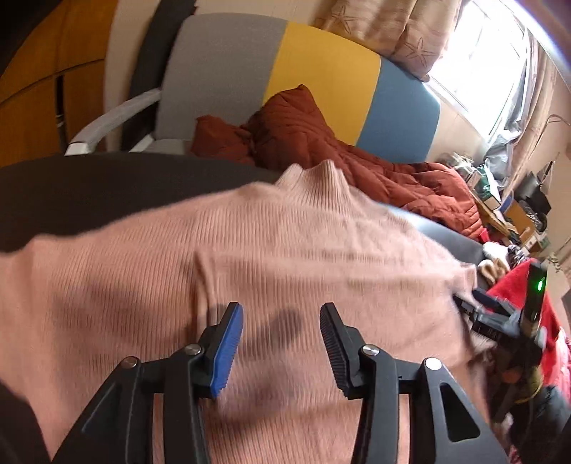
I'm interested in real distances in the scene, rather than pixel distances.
the spot at (402, 256) distance from the spot at (187, 187) = 257 mm.
the spot at (227, 313) or the spot at (120, 250) in front = The spot at (227, 313).
range to the spot at (187, 187) = 228 mm.
camera-to-spot at (146, 174) distance = 224 mm.
depth to the spot at (402, 256) = 225 mm.
the spot at (417, 292) distance from lens = 193 mm.
camera range to the spot at (271, 377) = 115 mm.
Distance (the spot at (417, 292), the spot at (271, 377)) = 169 mm.
